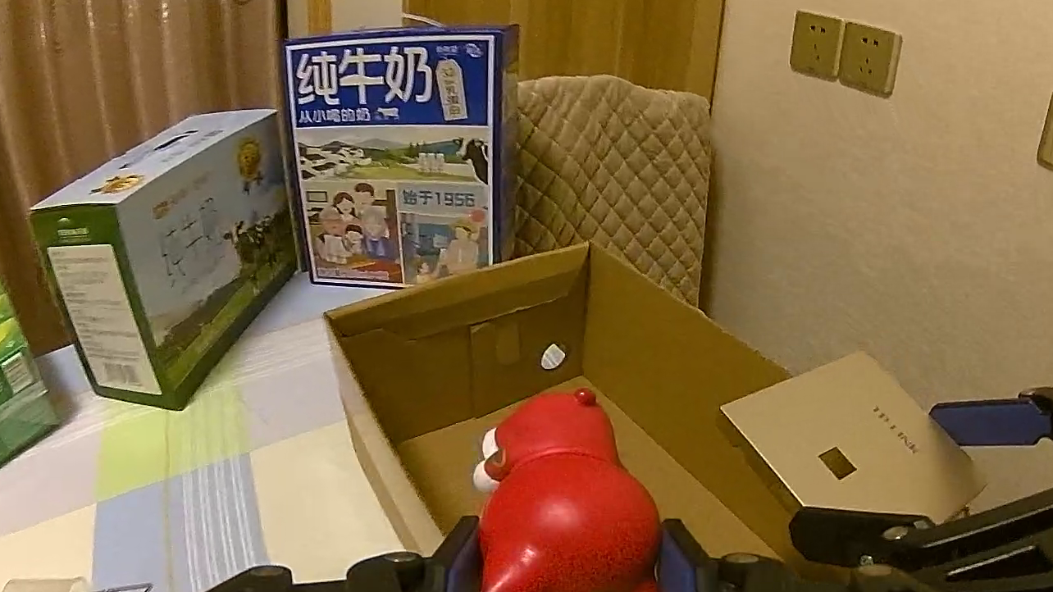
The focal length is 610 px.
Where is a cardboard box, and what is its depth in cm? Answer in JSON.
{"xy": [163, 251], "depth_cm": 42.0}
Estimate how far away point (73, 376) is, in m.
0.489
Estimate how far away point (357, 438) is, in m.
0.406
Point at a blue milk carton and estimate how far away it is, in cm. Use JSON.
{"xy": [405, 121], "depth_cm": 53.3}
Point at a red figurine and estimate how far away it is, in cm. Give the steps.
Position in the image: (569, 525)
Edges: (480, 520), (656, 508)
Apparent size = √((656 - 480)² + (520 - 508)²) = 176 px
Physical size ≈ 4.1 cm
Depth = focal length × physical size / apparent size = 610 × 4.1 / 176 = 14.2 cm
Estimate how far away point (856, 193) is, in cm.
74.7
